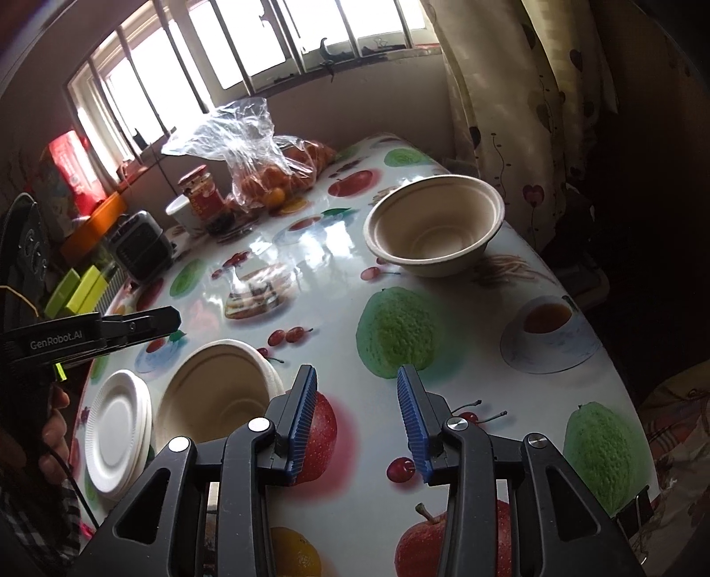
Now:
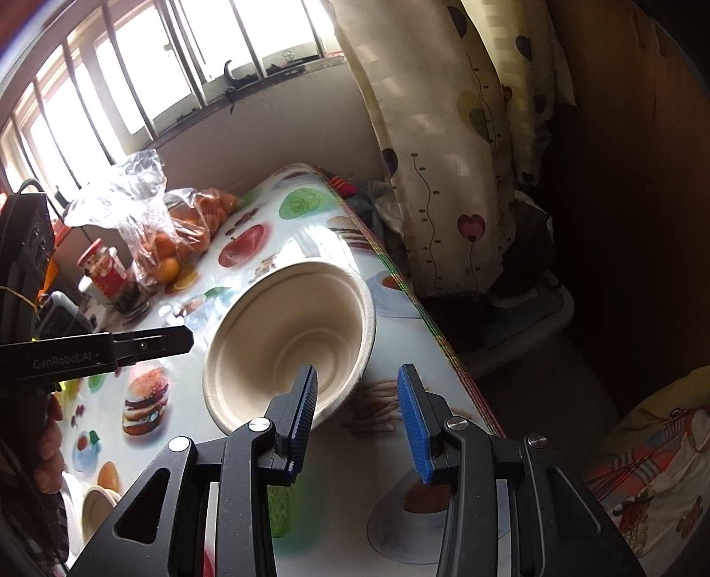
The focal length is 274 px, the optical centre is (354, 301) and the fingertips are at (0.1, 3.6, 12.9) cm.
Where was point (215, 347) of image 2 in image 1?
[372, 221]
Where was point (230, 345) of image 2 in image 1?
[382, 224]
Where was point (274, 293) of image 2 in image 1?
[415, 196]
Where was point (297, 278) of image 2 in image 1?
[435, 187]
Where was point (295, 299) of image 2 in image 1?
[432, 203]
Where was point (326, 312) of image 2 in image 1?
[455, 213]
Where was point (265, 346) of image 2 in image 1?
[404, 233]
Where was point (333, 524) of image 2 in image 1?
[473, 346]
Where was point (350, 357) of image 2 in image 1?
[475, 238]
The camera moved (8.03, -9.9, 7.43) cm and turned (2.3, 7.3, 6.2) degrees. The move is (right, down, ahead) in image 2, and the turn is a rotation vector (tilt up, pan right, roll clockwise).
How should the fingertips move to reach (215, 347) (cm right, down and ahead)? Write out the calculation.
Match in image 1: (372, 221)
Lens distortion: too large to triangulate
Depth by eye: about 18.3 cm
Right of the camera: about -10.3 cm
Down from the camera: about 3.4 cm
From the fingertips = (right, down, depth) - fingertips = (-10.3, 3.4, 18.3) - (0.1, 3.6, 12.9) = (-10.4, -0.2, 5.4) cm
Between the fingers? no
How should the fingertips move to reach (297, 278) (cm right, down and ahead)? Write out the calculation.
Match in image 1: (435, 187)
Lens distortion: too large to triangulate
Depth by eye: about 19.9 cm
Right of the camera = (x - centre x) * depth / focal length = (297 - 354) * 19.9 / 274 = -4.1 cm
Down from the camera = (y - centre y) * depth / focal length = (278 - 301) * 19.9 / 274 = -1.7 cm
From the fingertips = (right, down, depth) - fingertips = (-4.1, -1.7, 19.9) - (0.1, 3.6, 12.9) = (-4.2, -5.3, 7.0) cm
Between the fingers? no
